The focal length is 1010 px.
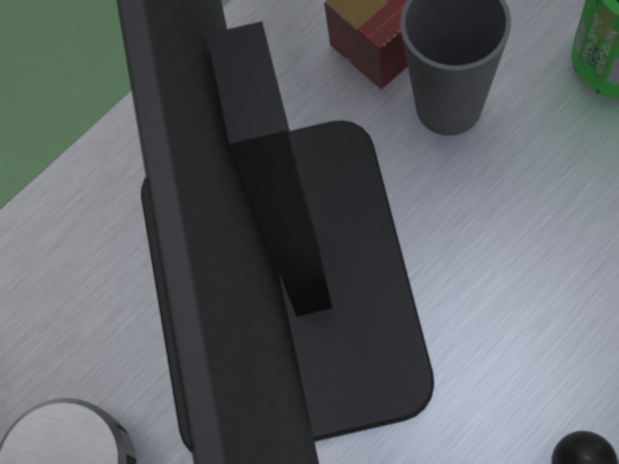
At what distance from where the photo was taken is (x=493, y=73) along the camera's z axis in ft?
2.13

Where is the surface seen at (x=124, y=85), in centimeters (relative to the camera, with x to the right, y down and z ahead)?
(-30.1, -23.9, 165.3)

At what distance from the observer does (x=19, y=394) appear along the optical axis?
0.69 m

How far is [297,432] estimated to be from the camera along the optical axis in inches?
17.93

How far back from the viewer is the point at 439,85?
0.64 metres

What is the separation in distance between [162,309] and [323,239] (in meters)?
0.12

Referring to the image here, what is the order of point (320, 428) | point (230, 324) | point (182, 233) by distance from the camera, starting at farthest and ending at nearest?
point (320, 428)
point (230, 324)
point (182, 233)

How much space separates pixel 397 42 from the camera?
0.70m

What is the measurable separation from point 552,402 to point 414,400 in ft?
0.29

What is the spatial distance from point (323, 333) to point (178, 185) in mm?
434

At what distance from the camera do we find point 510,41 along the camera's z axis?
0.75 m

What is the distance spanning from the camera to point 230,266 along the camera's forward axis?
0.32 m

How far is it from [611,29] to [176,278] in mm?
485

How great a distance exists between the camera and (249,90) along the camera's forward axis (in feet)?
1.42

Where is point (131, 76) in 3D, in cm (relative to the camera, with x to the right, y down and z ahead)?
(-4.5, -4.0, 25.8)

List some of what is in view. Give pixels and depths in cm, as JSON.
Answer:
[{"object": "monitor", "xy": [233, 257], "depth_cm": 34.1}, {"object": "cup", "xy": [453, 43], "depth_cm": 69.9}]

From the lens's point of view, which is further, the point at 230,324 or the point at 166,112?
the point at 230,324

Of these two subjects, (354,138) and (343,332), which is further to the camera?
(354,138)
